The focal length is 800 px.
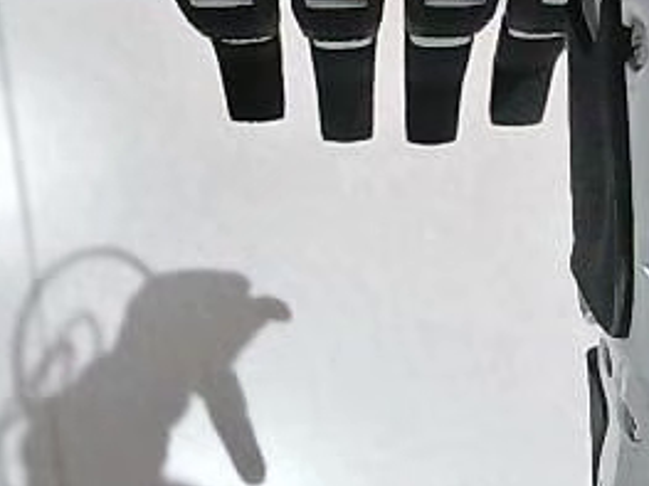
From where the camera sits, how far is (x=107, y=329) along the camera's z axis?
0.551 m

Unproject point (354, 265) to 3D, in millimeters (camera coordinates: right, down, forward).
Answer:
(23, 16, 601)

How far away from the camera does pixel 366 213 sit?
2.017ft

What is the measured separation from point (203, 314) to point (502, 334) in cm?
22.3

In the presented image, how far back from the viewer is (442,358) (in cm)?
59.3

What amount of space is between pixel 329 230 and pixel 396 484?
18.5 centimetres

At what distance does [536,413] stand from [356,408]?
13.8cm

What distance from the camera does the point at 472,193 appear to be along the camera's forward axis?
0.640 meters

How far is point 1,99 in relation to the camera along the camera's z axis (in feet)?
1.894

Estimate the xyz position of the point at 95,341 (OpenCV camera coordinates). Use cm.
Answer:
(-14.8, 6.3, 54.7)

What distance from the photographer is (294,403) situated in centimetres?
56.1

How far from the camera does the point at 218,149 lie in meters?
0.603

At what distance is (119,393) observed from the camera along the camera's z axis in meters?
0.542

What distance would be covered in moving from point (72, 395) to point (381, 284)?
0.725 feet

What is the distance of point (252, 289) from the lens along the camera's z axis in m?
0.578

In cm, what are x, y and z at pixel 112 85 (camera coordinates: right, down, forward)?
(-15.4, -11.7, 59.9)
